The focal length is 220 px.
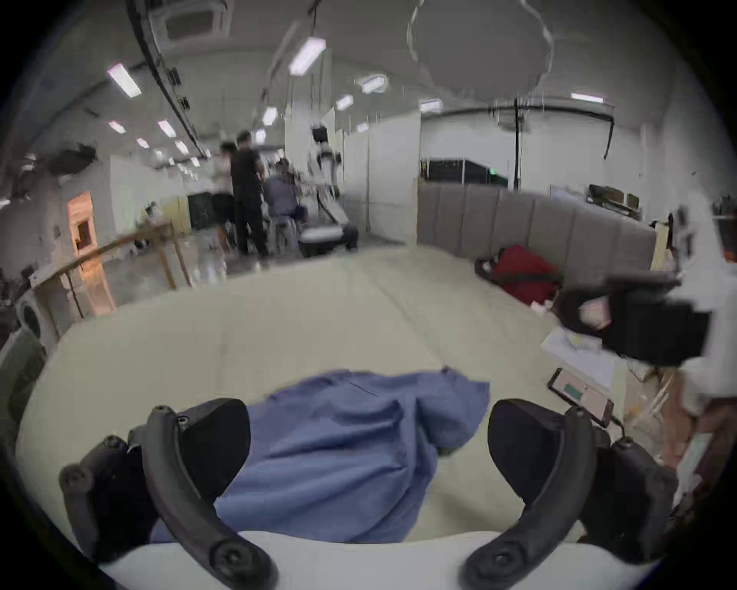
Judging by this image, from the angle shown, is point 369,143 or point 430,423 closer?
point 430,423

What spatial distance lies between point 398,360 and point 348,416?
184 millimetres

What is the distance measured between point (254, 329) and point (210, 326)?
0.507ft

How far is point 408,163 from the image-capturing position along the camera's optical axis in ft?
8.07

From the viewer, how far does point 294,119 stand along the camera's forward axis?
166.45 inches

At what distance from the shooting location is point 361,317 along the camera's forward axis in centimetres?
59.1

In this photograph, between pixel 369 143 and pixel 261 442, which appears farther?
pixel 369 143

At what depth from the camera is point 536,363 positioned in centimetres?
38.9

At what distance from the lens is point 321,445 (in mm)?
238

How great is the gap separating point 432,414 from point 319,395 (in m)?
0.17

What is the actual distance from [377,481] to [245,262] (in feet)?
10.54

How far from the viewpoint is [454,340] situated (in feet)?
1.61

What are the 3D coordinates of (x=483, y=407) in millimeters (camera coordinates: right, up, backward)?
(181, -177, -287)

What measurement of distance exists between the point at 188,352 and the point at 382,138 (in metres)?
3.36

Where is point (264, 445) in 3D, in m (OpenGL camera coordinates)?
(-0.144, -0.207, -0.233)

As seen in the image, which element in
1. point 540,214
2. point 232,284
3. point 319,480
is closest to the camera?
point 319,480

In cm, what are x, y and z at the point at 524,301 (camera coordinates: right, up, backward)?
(54.7, -2.0, -64.2)

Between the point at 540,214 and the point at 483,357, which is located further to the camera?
the point at 540,214

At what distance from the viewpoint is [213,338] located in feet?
1.53

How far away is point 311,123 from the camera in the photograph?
4.44 m

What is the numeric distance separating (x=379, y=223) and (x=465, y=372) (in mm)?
3068

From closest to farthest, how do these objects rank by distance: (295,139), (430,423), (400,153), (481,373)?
(430,423) < (481,373) < (400,153) < (295,139)

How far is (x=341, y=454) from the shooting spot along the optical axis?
231 millimetres
